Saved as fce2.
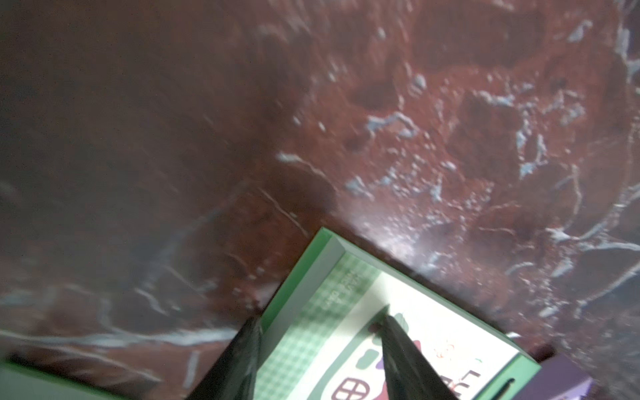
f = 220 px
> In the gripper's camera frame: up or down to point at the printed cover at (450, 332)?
It has to go down to point at the printed cover at (450, 332).
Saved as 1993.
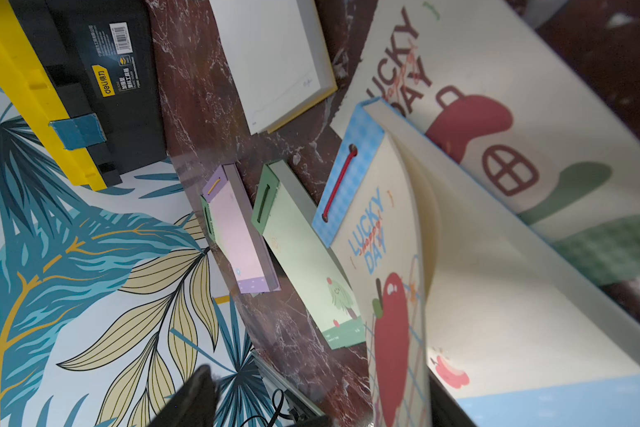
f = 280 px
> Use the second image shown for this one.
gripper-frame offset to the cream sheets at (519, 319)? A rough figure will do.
Head 8 cm to the right, 1 cm up and 2 cm forward.
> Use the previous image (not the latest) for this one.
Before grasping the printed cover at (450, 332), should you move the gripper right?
Yes.
